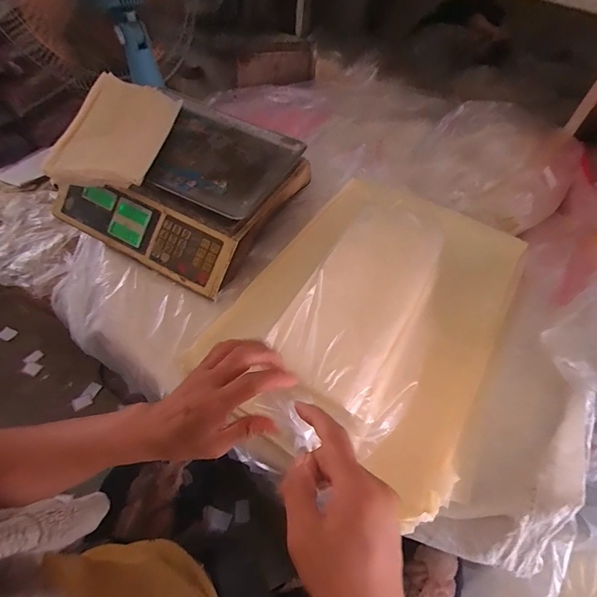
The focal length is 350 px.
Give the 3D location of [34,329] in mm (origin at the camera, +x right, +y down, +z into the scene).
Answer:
(-808, 96, 1069)

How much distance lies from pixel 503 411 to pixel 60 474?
0.48 metres

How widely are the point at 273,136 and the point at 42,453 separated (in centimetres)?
56.4

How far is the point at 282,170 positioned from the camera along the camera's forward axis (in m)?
0.61

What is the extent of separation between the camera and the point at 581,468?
0.36 meters

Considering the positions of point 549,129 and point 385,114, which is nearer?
point 549,129

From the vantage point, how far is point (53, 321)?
106.5cm

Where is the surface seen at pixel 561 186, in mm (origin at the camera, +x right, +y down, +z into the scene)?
(523, -224, 696)

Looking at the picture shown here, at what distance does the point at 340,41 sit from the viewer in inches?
41.30

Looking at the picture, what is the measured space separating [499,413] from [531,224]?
41.1 cm

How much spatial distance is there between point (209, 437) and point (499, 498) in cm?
32.9

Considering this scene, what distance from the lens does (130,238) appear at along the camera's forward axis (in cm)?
57.7

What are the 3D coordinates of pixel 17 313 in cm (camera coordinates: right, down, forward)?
(-86.9, 4.6, 108.0)

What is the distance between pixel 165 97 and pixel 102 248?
0.986ft

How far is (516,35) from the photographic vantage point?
1.13 meters

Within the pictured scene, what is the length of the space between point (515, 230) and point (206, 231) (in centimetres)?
55.2

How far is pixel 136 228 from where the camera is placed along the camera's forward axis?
56.6cm

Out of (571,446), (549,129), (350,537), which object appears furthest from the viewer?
(549,129)

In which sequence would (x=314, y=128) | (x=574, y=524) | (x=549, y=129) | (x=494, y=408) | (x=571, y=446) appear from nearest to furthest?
1. (x=571, y=446)
2. (x=494, y=408)
3. (x=574, y=524)
4. (x=549, y=129)
5. (x=314, y=128)

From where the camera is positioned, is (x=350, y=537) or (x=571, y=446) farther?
(x=571, y=446)

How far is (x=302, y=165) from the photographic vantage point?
0.64 meters

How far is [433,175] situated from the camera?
0.69 meters

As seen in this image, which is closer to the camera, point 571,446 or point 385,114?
point 571,446
